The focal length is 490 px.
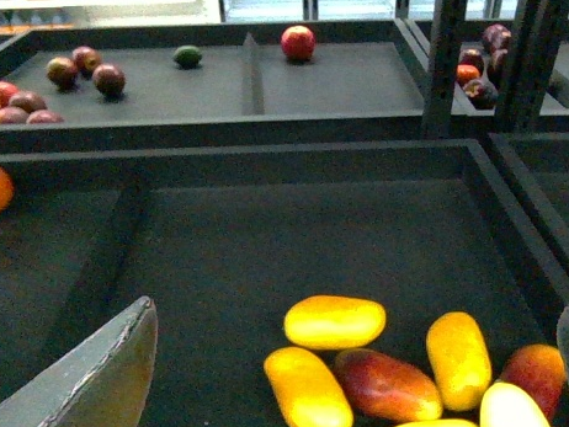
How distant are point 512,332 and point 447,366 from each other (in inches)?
5.79

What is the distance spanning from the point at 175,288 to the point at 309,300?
0.20 m

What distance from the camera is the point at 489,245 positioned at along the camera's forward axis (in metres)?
0.74

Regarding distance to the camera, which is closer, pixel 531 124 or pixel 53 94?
pixel 531 124

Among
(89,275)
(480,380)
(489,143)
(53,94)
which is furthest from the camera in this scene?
(53,94)

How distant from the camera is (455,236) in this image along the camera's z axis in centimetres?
75.8

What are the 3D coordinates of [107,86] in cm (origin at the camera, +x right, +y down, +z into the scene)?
(-46.0, -33.2, 130.5)

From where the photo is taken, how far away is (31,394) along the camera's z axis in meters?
0.07

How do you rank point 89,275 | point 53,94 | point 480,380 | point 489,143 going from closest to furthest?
1. point 480,380
2. point 89,275
3. point 489,143
4. point 53,94

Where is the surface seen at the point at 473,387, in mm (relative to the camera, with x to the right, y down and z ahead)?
(191, 176, 484)

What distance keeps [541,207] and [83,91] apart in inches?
46.54

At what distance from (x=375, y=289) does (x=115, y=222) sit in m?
0.40

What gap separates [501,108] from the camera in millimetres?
852

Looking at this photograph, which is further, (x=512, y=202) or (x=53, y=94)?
(x=53, y=94)

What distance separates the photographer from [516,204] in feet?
2.31

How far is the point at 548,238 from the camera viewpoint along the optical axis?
653 millimetres

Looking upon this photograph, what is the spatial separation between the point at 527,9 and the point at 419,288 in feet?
1.58

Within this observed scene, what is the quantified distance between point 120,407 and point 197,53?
4.975ft

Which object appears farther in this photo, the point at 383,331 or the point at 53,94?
the point at 53,94

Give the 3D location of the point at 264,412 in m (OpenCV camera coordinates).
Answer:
(-0.021, 0.215, 0.531)

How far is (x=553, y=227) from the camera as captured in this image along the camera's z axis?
65.3cm

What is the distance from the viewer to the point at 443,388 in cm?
49.7

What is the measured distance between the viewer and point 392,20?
1.56 m
